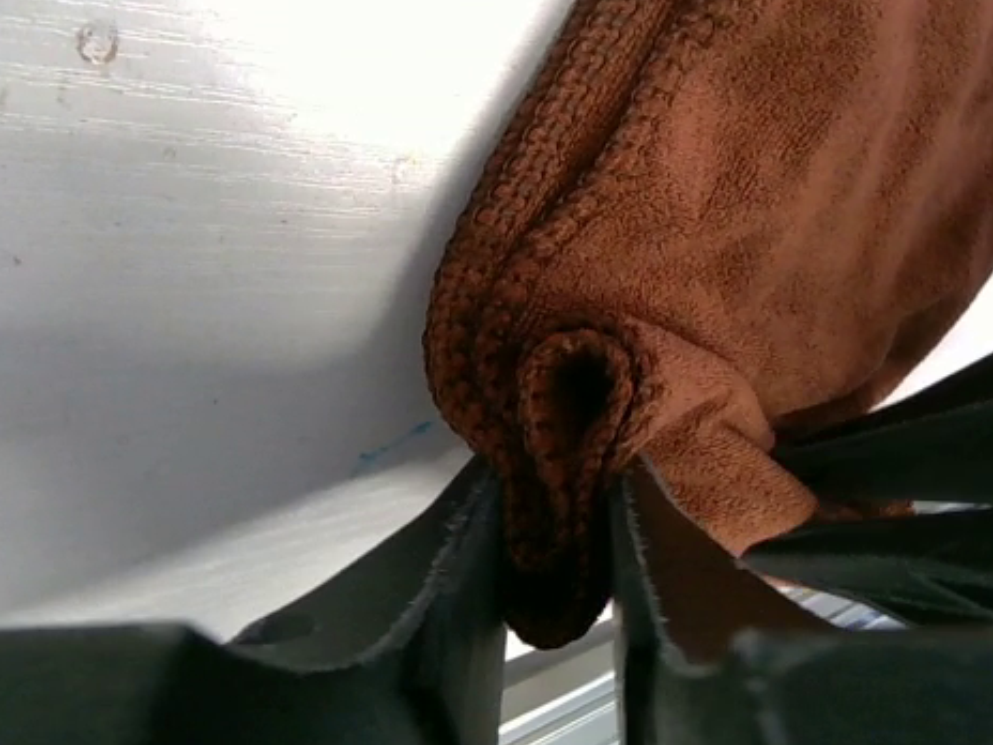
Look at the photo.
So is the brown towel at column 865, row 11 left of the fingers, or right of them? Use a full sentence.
Relative to the end effector, the brown towel falls on the right.
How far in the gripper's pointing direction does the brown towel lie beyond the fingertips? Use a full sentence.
The forward distance from the fingertips along the tool axis to the brown towel is 1.9 inches.
